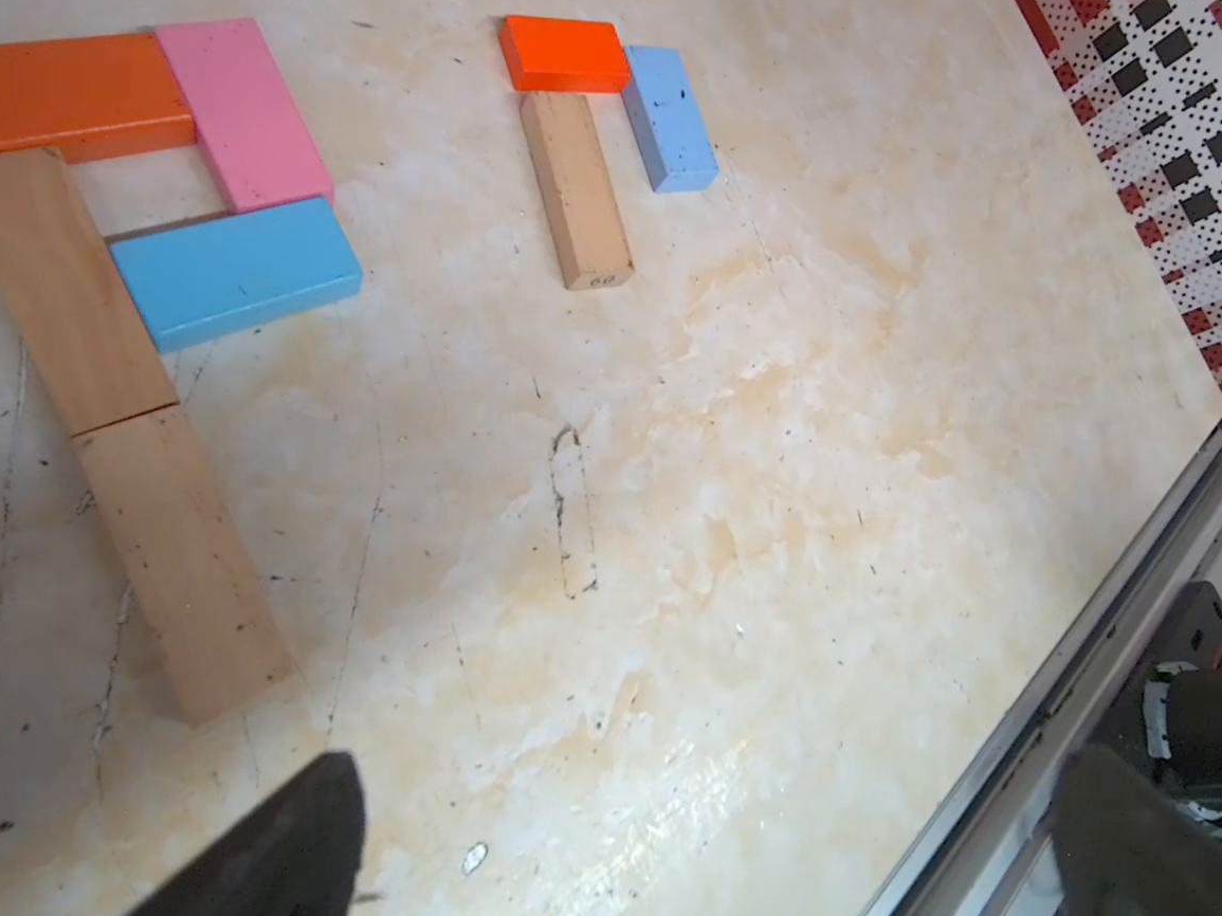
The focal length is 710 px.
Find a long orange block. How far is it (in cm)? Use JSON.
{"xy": [38, 96], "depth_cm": 19.6}
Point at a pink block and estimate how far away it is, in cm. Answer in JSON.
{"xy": [247, 111], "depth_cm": 22.3}
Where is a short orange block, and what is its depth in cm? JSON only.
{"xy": [564, 51], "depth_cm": 29.8}
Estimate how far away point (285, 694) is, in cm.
19.7
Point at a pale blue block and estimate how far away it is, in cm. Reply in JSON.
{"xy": [670, 117], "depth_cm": 31.4}
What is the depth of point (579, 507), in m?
0.26
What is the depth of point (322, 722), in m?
0.20
